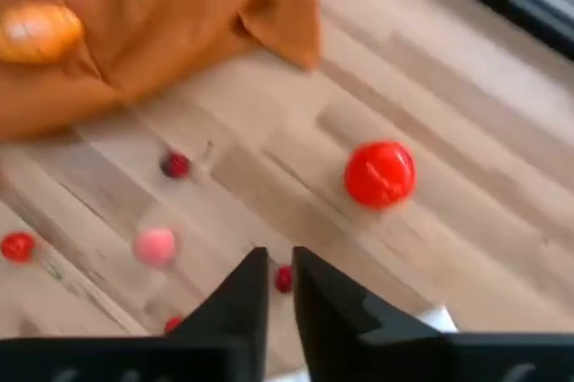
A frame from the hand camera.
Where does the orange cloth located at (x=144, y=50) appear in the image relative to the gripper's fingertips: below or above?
above
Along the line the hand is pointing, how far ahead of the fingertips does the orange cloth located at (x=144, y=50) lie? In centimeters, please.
23.3
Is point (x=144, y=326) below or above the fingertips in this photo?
below
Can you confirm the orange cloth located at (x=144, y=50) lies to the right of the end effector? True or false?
false
